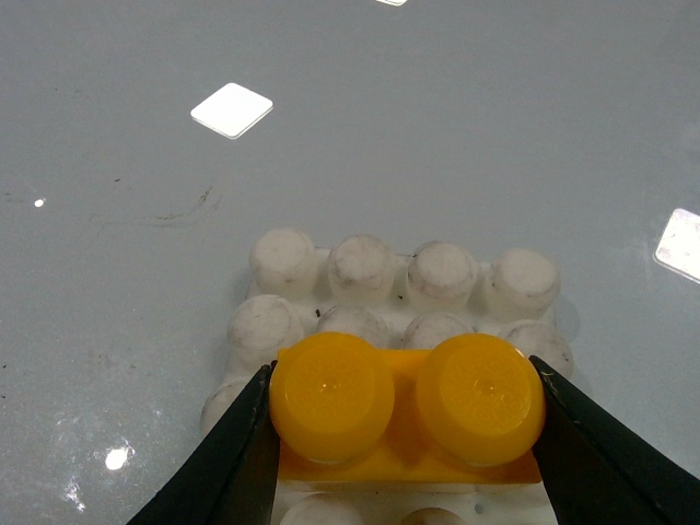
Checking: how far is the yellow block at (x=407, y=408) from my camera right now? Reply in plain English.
Depth: 0.10 m.
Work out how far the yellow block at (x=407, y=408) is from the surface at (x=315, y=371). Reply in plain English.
approx 0.02 m
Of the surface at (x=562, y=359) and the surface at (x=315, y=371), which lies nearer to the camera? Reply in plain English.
The surface at (x=315, y=371) is closer.
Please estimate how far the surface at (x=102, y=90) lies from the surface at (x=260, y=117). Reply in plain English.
It's about 0.11 m.
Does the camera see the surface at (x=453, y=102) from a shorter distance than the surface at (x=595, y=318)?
Nope
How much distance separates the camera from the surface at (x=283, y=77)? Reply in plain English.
About 0.29 m from the camera.
